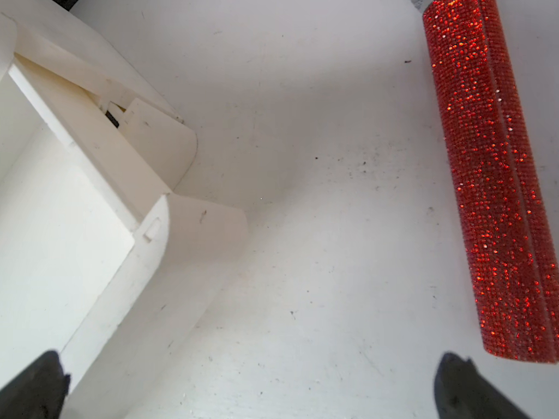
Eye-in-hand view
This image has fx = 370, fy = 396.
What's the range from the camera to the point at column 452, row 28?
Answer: 21.3cm.
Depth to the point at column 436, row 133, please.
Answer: 24.6cm.
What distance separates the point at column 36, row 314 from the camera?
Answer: 22.3cm.
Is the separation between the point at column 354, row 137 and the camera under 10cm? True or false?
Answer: False.
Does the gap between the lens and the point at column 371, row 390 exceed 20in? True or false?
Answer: False.
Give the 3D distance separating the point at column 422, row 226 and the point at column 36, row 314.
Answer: 24.7cm.
